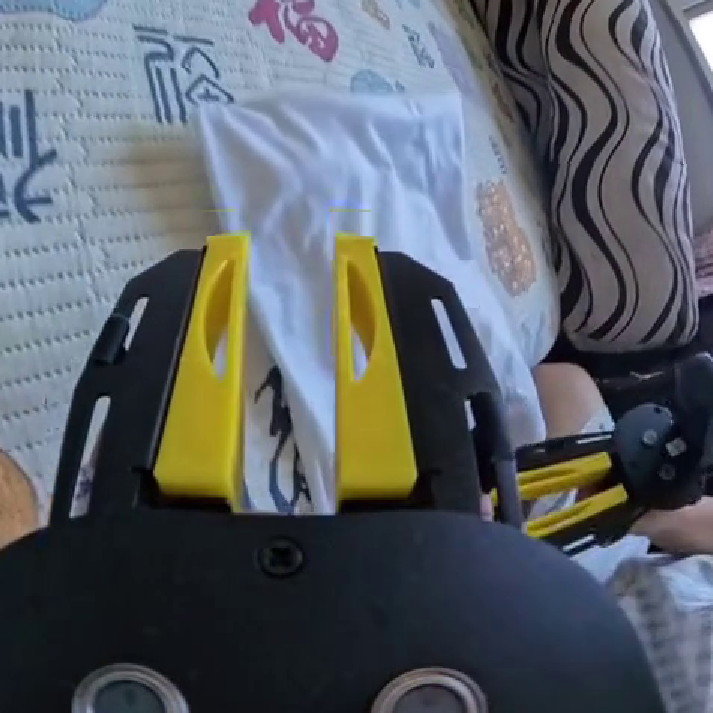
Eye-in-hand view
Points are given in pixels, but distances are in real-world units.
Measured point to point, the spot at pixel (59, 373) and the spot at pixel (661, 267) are 0.858 m apart.
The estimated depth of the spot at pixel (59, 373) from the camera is 0.147 m.
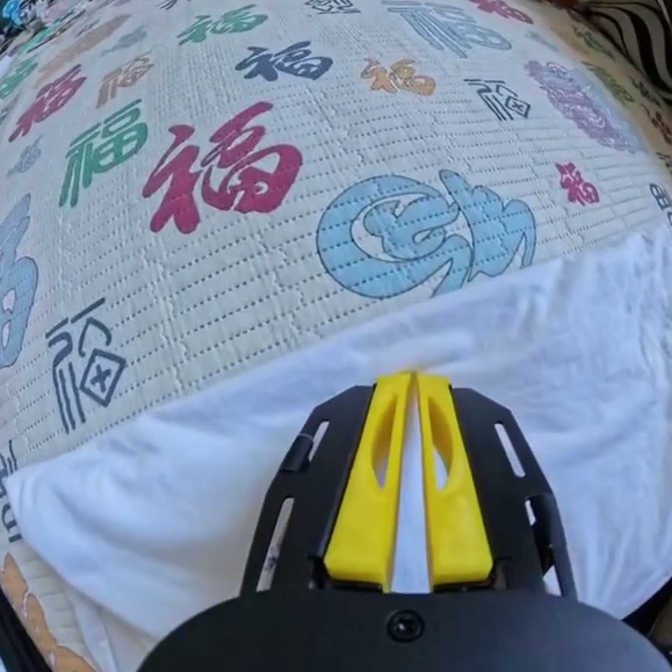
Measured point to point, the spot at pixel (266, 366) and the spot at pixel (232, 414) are 0.031 m apart.
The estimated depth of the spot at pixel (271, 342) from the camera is 0.173 m.
